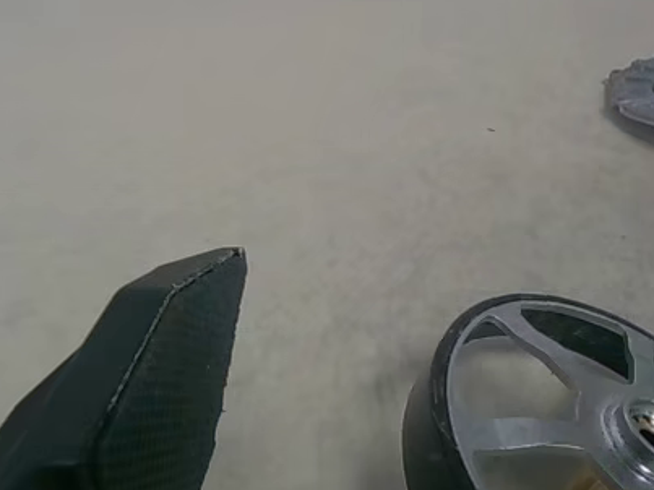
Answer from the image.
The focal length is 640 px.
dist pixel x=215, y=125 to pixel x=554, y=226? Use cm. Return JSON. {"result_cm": 12.2}
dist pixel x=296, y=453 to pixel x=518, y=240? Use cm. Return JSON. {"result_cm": 9.2}
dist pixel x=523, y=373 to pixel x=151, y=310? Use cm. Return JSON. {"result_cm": 10.5}
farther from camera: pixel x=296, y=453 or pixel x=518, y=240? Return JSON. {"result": "pixel x=518, y=240"}
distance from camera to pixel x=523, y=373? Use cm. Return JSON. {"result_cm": 15.3}
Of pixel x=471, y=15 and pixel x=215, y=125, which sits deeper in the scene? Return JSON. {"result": "pixel x=471, y=15"}
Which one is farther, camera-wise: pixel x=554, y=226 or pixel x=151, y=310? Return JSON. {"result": "pixel x=554, y=226"}
